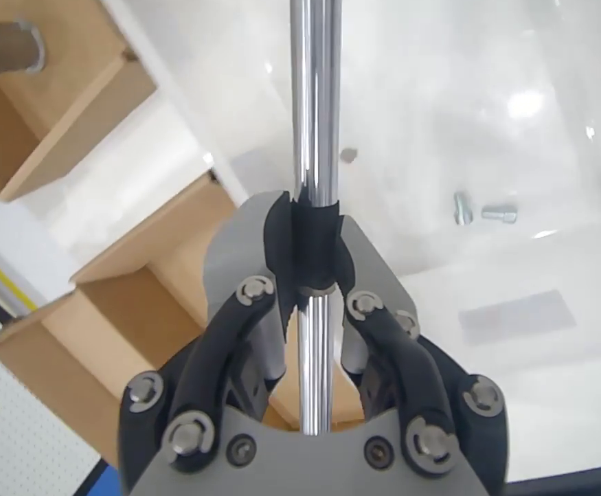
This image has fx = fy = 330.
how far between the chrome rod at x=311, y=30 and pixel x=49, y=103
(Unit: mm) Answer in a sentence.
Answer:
The direct distance between the chrome rod at x=311, y=30 and pixel x=49, y=103 works out to 301mm.
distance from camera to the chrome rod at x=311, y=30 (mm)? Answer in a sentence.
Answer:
The range from the camera to the chrome rod at x=311, y=30 is 100mm.
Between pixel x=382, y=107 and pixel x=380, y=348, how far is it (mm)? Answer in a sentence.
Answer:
A string stretched from pixel x=380, y=348 to pixel x=382, y=107 would measure 176mm.
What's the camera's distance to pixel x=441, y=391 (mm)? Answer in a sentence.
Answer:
Pixel x=441, y=391 sits 73mm from the camera.
